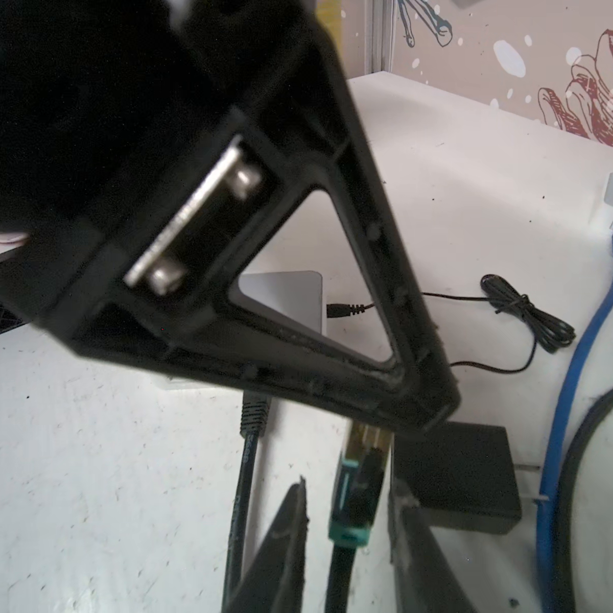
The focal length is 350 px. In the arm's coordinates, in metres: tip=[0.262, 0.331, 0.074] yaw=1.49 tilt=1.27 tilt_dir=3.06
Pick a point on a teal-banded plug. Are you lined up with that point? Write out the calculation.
Teal-banded plug: at (355, 491)
Where the gripper would land if lowered vertically: (344, 498)
Offset right in the picture ≈ 0.003 m
Offset up in the picture ≈ -0.001 m
Picture right, in the arm's axes = (cos(yaw), sin(yaw)) = (cos(1.49), sin(1.49)) = (0.081, 0.997)
Picture up, in the arm's axes = (-sin(yaw), cos(yaw)) = (-0.997, 0.081)
Move = offset right × picture right + offset up × picture up = 0.003 × (0.081, 0.997) + (-0.001) × (-0.997, 0.081) = (0.001, 0.003) m
Target = tip + move = (0.262, 0.331) + (0.001, 0.003) = (0.263, 0.334) m
Distance to move = √(0.001² + 0.003²) = 0.003 m
Lined up (within 0.02 m)? 0.003 < 0.02, so yes
